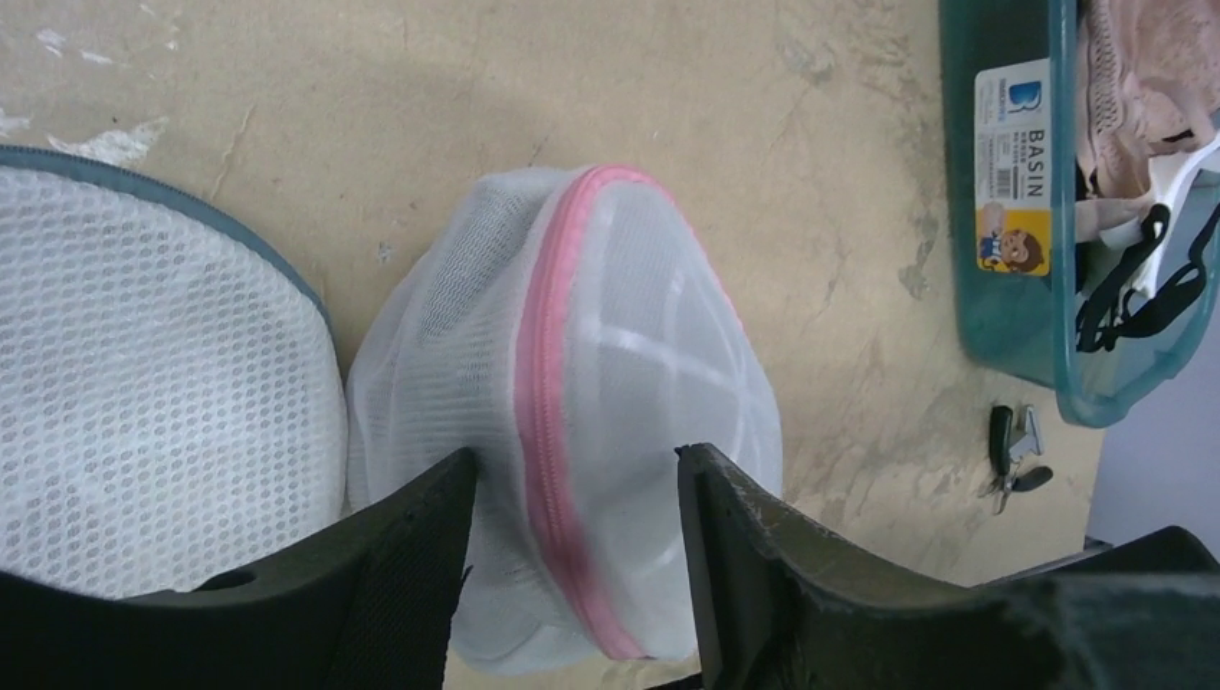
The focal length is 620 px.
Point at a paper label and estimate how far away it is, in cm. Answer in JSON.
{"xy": [1010, 86], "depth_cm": 35.7}
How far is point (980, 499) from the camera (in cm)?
50.4
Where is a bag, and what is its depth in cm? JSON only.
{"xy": [557, 355], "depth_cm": 13.2}
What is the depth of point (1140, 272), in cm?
37.9
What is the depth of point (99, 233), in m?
0.16
